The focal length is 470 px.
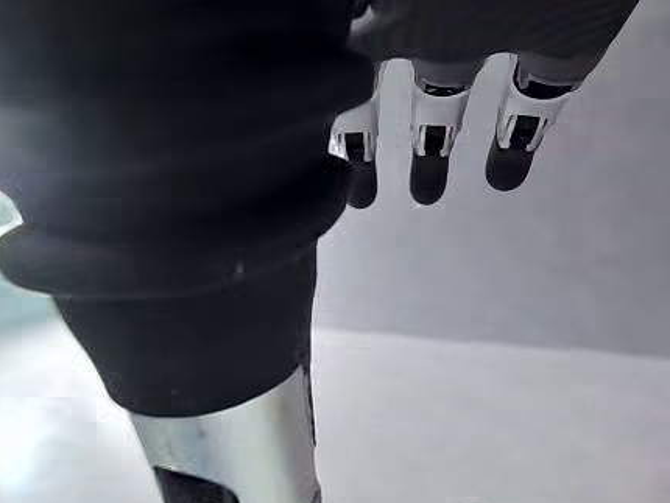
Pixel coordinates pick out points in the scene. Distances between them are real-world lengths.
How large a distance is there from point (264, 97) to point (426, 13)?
1.01 inches

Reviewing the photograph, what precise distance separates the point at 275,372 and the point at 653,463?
78.1 centimetres

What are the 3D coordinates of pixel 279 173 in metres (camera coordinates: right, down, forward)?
(-0.006, -0.008, 0.051)

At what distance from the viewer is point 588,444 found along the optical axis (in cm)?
67.2

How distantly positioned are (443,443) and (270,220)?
0.77 metres

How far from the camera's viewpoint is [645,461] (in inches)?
24.75

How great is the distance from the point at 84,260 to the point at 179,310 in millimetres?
11

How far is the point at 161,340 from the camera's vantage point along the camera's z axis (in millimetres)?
57

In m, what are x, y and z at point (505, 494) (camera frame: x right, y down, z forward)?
(0.236, 0.336, 0.614)

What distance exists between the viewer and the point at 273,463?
7.0cm

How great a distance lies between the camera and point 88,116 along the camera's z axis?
4.3cm

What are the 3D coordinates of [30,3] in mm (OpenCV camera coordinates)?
(-23, -19, 38)

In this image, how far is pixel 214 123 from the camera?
44 mm

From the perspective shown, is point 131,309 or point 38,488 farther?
point 38,488

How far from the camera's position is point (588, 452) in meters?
0.66

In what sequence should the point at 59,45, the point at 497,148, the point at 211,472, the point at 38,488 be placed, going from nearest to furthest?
the point at 59,45
the point at 211,472
the point at 497,148
the point at 38,488

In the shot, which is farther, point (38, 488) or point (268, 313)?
point (38, 488)

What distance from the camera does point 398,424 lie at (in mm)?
791

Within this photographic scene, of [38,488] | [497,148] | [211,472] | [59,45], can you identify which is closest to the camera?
[59,45]

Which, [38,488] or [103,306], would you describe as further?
[38,488]

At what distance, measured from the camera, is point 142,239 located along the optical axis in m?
0.05

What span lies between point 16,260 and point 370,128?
12.3 cm

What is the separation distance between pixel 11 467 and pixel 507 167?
1131 mm
